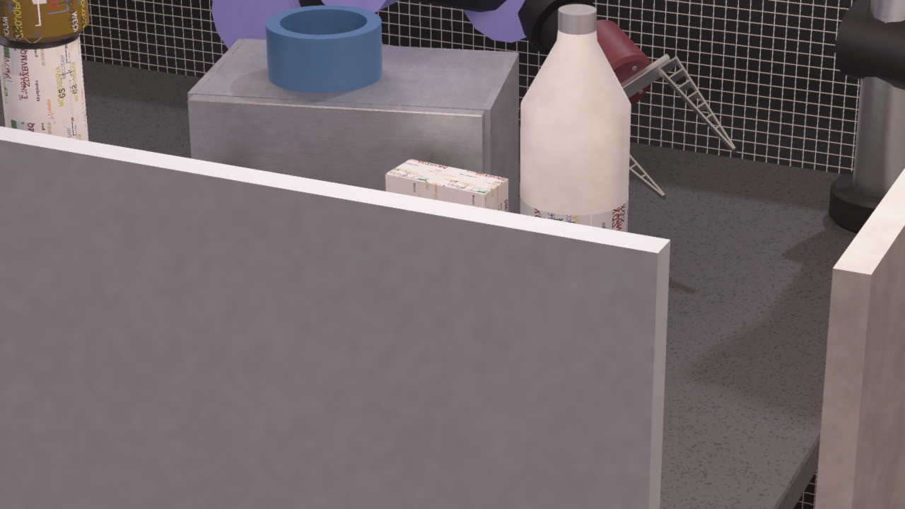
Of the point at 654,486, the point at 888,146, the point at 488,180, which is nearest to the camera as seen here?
the point at 654,486

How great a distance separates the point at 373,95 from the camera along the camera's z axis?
169.7 centimetres

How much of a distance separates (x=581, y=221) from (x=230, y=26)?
20.86 inches

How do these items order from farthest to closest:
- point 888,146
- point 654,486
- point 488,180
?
point 888,146
point 488,180
point 654,486

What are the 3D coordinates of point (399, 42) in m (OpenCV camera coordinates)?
(-0.064, -0.255, 2.399)

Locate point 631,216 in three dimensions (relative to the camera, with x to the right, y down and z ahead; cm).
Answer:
(17.8, -3.8, 198.5)

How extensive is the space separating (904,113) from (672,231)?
248 mm

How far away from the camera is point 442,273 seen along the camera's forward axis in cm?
113.4

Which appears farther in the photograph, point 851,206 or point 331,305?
point 851,206

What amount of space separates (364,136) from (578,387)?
598mm

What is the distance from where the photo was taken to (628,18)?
2259 millimetres

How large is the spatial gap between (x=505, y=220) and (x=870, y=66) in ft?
2.853

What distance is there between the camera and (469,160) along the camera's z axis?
1.667 m

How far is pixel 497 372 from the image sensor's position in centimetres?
114.3

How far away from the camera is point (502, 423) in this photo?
1.154 meters

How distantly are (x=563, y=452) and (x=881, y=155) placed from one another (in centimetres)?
87.5

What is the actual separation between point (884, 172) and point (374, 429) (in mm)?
883

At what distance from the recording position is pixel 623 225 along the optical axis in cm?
161.3

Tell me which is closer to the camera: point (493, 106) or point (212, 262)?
point (212, 262)

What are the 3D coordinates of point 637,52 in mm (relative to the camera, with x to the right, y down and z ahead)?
(175, -191, 1883)

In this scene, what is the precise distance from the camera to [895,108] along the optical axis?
189.8 cm

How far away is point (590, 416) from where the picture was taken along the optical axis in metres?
1.127
